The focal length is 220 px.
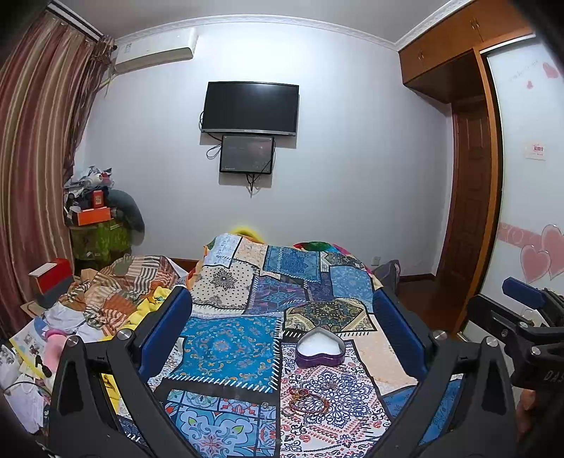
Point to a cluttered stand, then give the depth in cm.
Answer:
(99, 229), 115.2 cm

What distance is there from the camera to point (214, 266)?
83.0 centimetres

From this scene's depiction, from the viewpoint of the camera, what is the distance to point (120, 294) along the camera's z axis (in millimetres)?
739

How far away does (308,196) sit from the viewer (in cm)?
174.0

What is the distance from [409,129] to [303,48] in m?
1.258

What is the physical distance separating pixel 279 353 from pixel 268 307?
0.841 feet

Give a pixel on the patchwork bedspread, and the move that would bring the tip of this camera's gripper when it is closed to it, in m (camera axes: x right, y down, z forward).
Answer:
(226,347), offset (-0.124, 0.230, 0.282)

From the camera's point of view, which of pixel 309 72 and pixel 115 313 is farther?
pixel 309 72

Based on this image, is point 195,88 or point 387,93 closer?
point 195,88

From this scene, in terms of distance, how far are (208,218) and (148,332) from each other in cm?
171.8

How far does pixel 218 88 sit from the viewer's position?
55.46 inches

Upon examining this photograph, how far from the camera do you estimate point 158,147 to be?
152.2 cm

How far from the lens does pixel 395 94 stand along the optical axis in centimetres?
160.6

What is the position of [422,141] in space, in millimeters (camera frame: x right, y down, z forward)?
(1405, -859, 1723)

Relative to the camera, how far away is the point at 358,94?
5.197 feet

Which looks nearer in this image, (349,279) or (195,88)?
(349,279)

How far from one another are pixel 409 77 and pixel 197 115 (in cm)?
199.9

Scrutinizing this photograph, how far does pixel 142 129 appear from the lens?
146.3cm

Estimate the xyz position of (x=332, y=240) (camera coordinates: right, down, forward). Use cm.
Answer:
(43.1, 11.7, 184.8)

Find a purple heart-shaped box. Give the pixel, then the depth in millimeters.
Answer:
[320, 350], 391 millimeters
